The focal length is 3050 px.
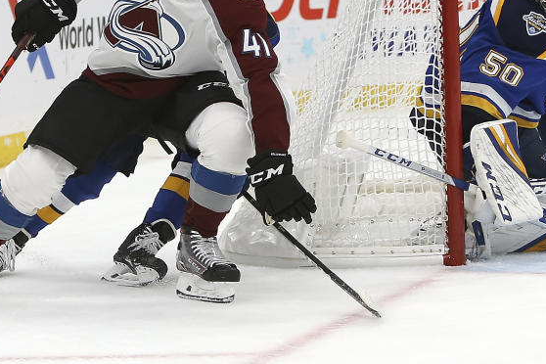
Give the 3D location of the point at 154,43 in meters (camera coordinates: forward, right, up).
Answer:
(7.04, -0.27, 0.32)

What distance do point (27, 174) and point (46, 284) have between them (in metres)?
0.76

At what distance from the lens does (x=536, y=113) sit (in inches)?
315

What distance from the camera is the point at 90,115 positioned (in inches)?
275

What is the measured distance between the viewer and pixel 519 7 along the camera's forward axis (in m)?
7.88

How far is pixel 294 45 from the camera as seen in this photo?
47.4 feet

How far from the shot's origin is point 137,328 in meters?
6.46

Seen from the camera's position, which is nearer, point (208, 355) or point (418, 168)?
point (208, 355)

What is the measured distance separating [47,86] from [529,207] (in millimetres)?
4920

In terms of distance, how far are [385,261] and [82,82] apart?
1.10 m

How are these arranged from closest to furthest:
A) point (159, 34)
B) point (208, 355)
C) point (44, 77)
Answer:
point (208, 355)
point (159, 34)
point (44, 77)

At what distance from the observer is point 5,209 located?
683 cm

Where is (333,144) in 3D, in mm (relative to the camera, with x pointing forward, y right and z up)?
(8134, 160, 100)

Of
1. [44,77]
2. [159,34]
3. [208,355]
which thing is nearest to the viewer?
[208,355]

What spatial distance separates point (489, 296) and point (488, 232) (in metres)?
0.86

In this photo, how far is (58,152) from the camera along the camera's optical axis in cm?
678

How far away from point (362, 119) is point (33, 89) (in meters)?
4.04

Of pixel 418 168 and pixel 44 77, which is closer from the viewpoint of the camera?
pixel 418 168

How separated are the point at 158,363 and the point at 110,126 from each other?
1.28 meters

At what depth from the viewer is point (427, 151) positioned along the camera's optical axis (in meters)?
7.98

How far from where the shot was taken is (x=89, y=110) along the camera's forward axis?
7.01 metres

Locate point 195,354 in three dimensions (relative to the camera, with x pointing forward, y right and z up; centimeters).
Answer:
(597, -15, -34)

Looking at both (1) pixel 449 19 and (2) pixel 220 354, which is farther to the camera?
(1) pixel 449 19
